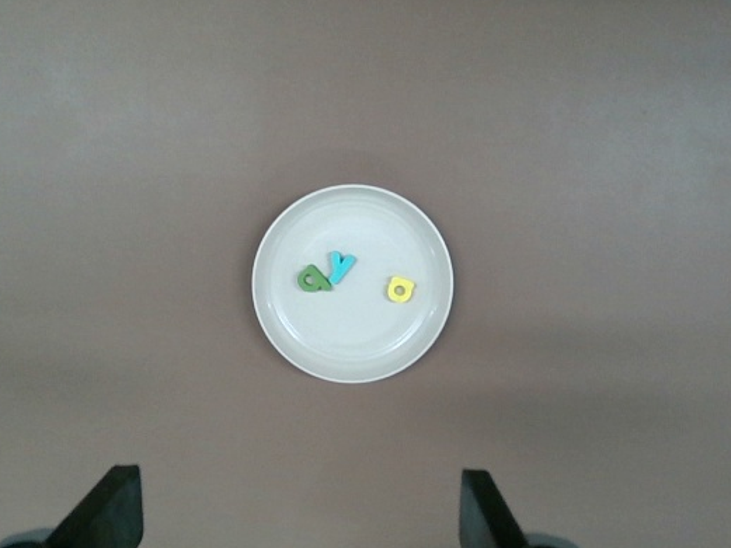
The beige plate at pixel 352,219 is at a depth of 54.5 cm.
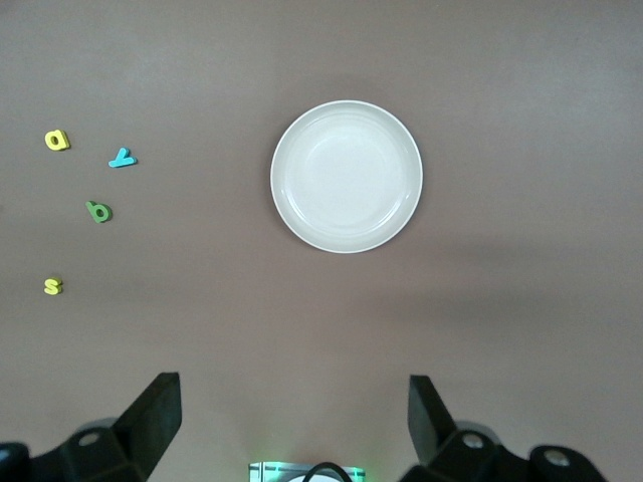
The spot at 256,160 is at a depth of 52.6 cm.
